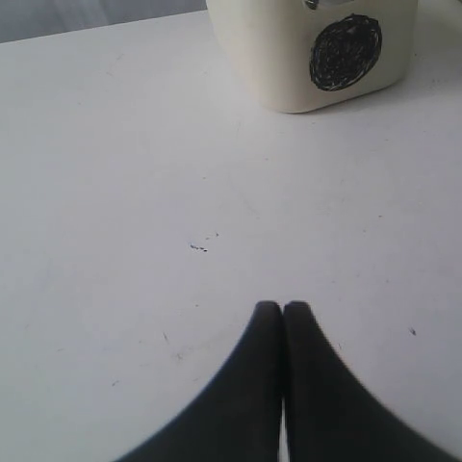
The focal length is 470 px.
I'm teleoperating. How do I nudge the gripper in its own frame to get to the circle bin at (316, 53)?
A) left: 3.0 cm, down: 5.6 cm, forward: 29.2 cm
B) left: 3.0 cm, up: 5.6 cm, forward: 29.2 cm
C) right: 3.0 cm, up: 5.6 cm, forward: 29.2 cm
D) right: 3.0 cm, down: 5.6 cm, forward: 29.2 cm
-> C
